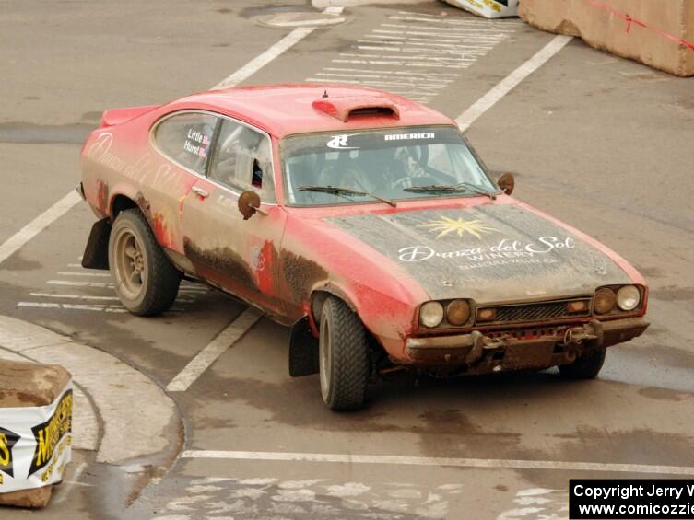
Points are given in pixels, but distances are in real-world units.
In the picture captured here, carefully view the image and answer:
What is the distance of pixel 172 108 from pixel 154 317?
156 cm

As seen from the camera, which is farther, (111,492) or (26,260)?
(26,260)

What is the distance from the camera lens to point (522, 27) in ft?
145

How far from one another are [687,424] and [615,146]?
15.0 metres

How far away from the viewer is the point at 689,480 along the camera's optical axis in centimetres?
1579

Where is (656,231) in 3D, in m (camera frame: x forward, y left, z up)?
(26.73, -2.78, 0.26)

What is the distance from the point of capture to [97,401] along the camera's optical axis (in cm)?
1842

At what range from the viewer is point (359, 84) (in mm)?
38125

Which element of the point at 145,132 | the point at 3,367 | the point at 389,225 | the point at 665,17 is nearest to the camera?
the point at 3,367

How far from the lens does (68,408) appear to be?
1529 cm

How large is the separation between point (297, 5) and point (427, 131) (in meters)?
27.8

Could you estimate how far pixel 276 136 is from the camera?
64.4 ft

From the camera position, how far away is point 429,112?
820 inches

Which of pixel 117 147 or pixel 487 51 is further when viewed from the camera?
pixel 487 51

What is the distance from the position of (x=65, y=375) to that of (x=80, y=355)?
5.23m

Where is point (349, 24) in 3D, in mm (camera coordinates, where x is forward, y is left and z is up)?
(44687, -42, 3545)

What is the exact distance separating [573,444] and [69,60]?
79.6 feet

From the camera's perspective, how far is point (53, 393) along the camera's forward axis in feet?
48.0

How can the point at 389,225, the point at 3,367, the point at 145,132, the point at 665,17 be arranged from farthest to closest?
1. the point at 665,17
2. the point at 145,132
3. the point at 389,225
4. the point at 3,367

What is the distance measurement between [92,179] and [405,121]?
3475 mm

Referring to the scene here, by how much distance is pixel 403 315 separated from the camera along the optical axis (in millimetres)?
16641

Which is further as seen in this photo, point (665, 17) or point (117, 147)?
point (665, 17)

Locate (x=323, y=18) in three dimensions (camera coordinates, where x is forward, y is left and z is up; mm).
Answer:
(45406, 366, 3686)
